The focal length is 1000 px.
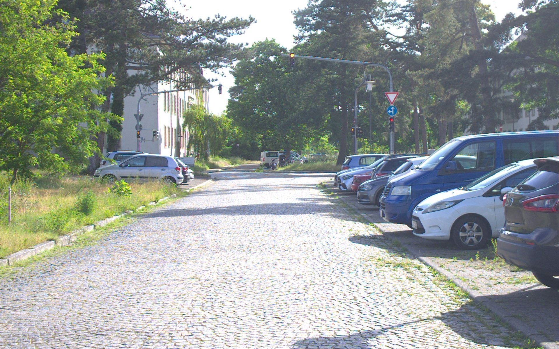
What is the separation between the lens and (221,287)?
36.4 feet

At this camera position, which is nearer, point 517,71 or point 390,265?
point 390,265

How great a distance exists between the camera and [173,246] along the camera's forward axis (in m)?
16.2

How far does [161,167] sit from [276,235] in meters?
23.7

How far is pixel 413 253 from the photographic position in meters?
16.2

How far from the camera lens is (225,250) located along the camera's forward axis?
51.3ft

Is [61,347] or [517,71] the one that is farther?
[517,71]

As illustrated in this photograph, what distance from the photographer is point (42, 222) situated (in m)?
19.0

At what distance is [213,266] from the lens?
44.1ft

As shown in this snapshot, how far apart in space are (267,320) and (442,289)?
3585 millimetres

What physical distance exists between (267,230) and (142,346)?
11729 millimetres

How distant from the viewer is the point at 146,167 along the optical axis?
4188 cm

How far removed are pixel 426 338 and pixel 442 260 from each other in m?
6.69

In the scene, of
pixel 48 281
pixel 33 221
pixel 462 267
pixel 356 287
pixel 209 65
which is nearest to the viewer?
pixel 356 287

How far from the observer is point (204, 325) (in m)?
8.77

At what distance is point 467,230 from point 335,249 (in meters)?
2.20

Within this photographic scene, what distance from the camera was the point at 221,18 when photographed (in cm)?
6196

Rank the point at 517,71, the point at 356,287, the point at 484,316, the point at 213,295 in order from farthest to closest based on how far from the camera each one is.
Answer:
the point at 517,71 > the point at 356,287 > the point at 213,295 > the point at 484,316

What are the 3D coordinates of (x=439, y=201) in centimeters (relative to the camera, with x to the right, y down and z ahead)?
(274, 51, 1692)

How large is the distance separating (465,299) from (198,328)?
3757 mm

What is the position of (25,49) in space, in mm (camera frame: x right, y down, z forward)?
(-10378, -4953, 41076)

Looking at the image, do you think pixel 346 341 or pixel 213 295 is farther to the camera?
pixel 213 295

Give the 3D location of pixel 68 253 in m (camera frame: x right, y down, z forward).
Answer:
(-3.39, 1.33, 16.17)
